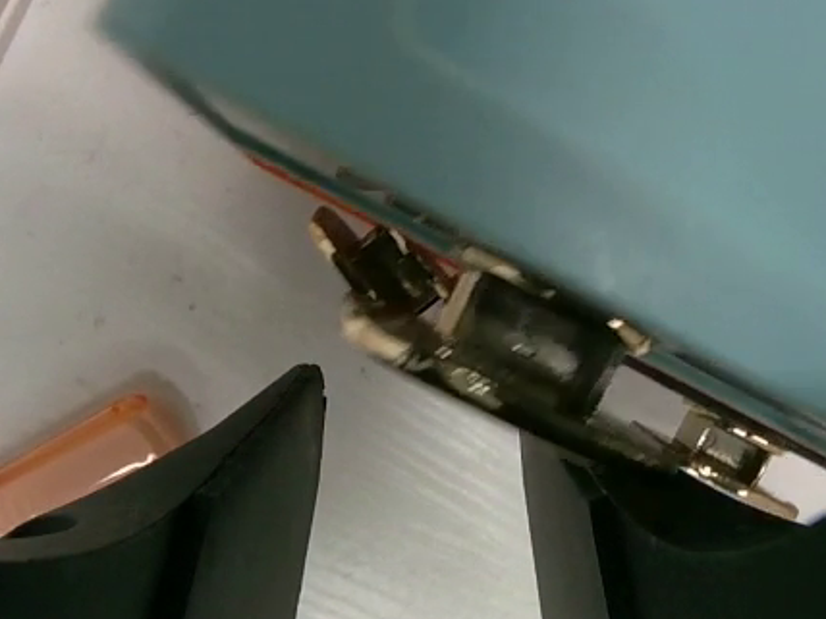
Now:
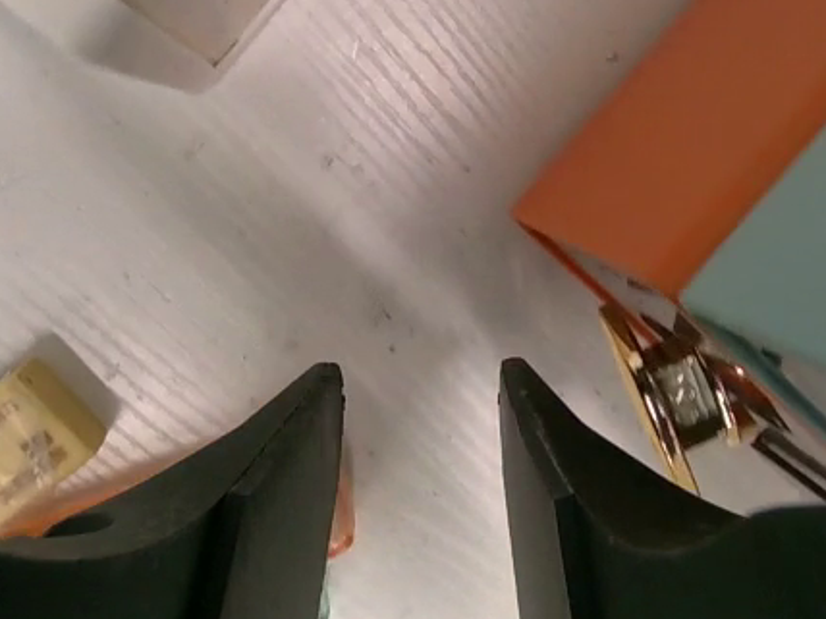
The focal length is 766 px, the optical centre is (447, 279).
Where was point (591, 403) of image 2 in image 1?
hidden
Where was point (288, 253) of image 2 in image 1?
[76, 242]
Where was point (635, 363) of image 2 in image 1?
moved
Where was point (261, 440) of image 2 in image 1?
on the gripper
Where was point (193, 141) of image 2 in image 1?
out of view
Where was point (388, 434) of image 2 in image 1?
[210, 386]
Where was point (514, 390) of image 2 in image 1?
on the gripper
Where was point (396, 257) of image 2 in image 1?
[174, 226]
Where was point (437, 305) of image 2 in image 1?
[222, 261]
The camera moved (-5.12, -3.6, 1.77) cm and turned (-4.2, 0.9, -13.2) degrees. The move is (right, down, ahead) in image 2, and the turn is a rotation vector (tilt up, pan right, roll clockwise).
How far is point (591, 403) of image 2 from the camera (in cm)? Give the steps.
In image 1: hidden, so can't triangulate
Depth by eye ≈ 17.8 cm
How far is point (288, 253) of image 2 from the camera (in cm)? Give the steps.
In image 1: (76, 242)
Lens distortion: small
Without the rotation = (76, 242) rotated by (4.2, -0.9, 13.2) degrees = (82, 98)
Shift in x = 82 − 288 = -206 px
Pixels from centre = 82 − 447 = -365 px
Depth = (focal length × move right − pixels from centre × move ahead) ÷ shift = (766 × (-5.12) − (-365) × 1.77) ÷ (-206) = (-3921.92 − (-646.05)) ÷ (-206) = -3275.87 ÷ (-206) = 15.9 cm
